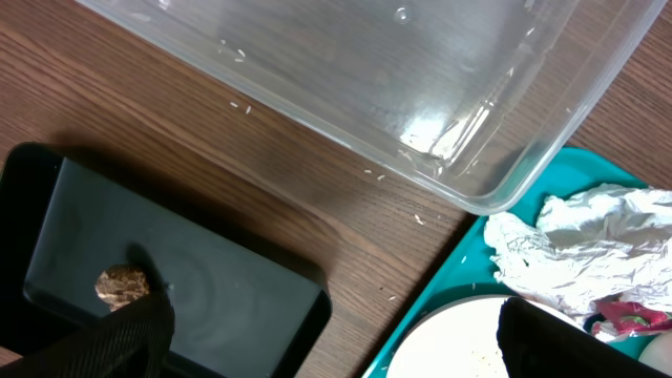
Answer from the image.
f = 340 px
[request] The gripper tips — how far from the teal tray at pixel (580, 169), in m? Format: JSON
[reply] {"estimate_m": 0.261}
